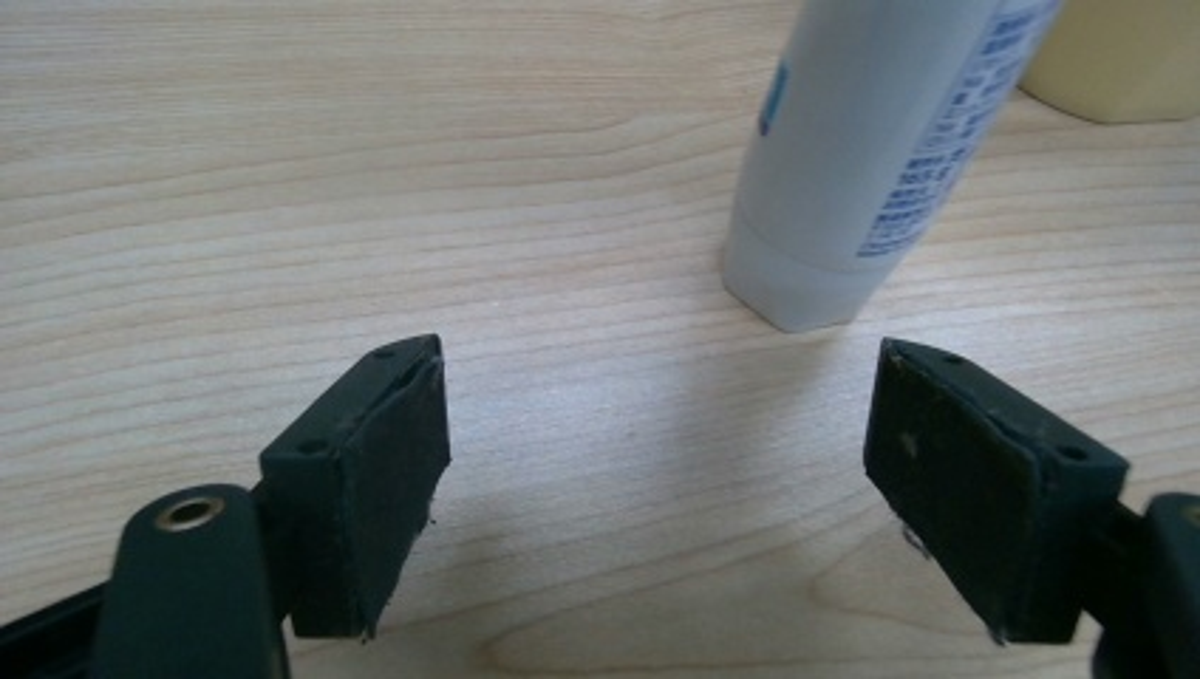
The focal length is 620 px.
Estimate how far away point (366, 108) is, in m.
0.173
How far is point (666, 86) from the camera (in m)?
0.184
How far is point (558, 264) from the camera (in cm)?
14.9
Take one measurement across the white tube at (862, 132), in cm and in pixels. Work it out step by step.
True span ~ 3.3 cm
Edges: (777, 83), (951, 183)
Span in the image = sqrt((951 - 777)**2 + (183 - 83)**2) = 201 px
